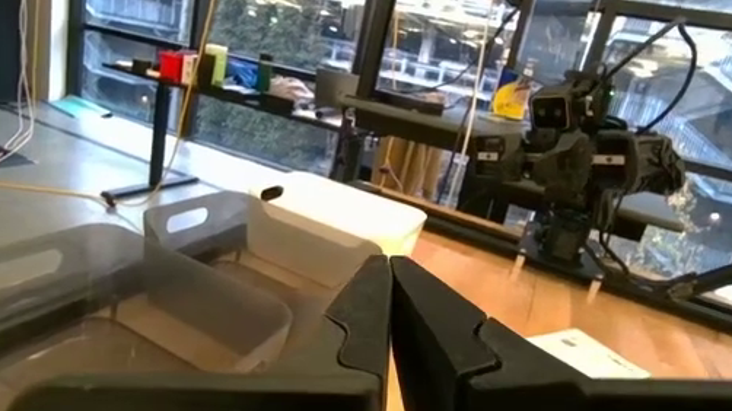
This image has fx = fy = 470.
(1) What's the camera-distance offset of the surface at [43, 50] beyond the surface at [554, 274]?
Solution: around 3.07 meters
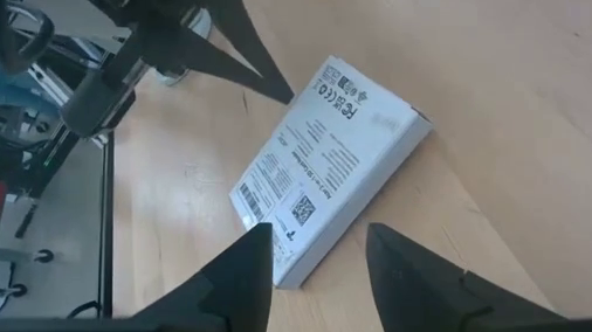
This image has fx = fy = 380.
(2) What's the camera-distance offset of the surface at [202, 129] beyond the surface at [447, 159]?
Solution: around 0.17 meters
